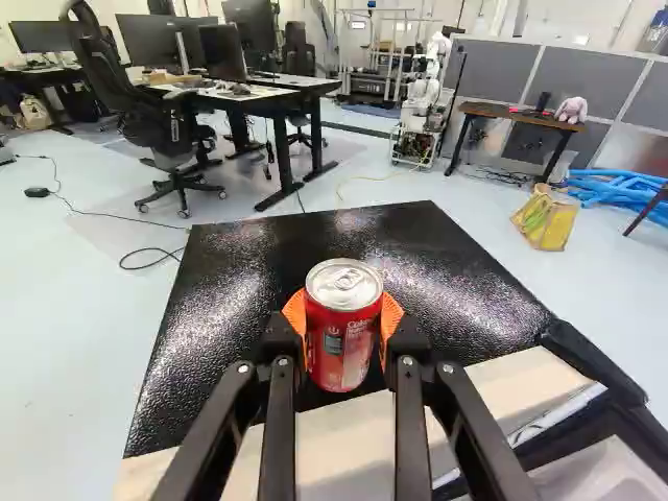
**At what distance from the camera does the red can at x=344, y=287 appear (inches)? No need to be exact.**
5

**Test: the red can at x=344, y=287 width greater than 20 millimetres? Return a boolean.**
True

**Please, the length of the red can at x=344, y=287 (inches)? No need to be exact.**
3

